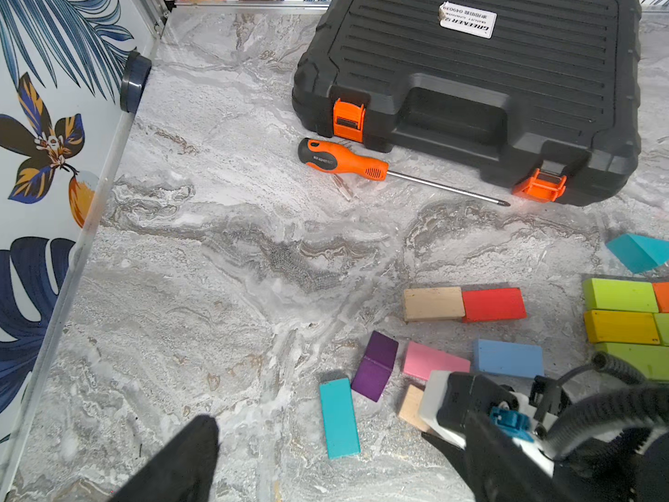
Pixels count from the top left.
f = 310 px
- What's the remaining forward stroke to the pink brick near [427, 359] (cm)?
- 16.4 centimeters.
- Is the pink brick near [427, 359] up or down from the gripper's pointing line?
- Down.
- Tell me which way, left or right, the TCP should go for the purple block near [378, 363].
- Right.
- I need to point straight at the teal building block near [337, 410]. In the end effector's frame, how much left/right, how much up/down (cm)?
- Left: 0.4 centimeters and down: 15.9 centimeters.
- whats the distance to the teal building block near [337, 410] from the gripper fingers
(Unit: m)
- 0.208 meters.
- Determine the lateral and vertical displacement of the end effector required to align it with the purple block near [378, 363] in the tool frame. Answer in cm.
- Right: 3.3 centimeters and down: 12.2 centimeters.
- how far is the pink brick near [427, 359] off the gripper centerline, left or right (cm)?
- Right: 8.2 centimeters.
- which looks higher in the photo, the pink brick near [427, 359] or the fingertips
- The pink brick near [427, 359].
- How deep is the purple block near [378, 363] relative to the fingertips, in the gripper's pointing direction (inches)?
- 6.0 inches.
